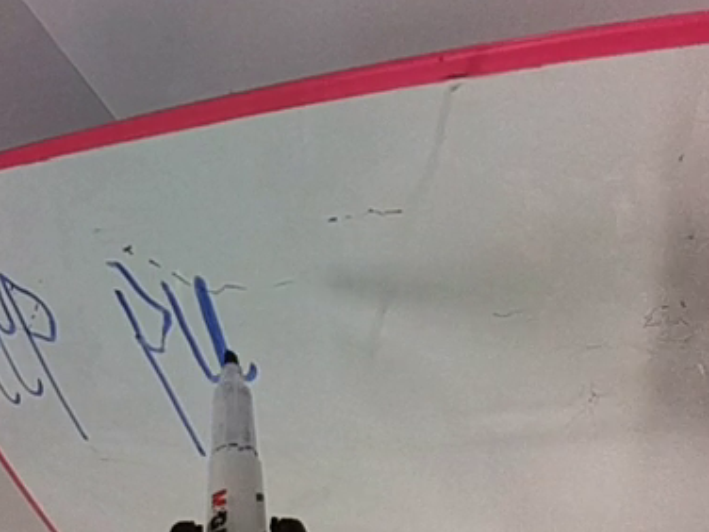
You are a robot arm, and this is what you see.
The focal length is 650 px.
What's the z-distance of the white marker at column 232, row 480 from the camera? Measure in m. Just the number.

0.107

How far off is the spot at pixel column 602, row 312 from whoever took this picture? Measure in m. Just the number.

0.160

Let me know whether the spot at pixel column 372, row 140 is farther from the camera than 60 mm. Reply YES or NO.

YES

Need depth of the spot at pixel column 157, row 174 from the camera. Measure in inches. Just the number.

7.1

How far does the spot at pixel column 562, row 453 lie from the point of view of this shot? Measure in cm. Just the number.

18.9

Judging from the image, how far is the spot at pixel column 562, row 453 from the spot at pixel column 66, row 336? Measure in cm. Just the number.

18.7

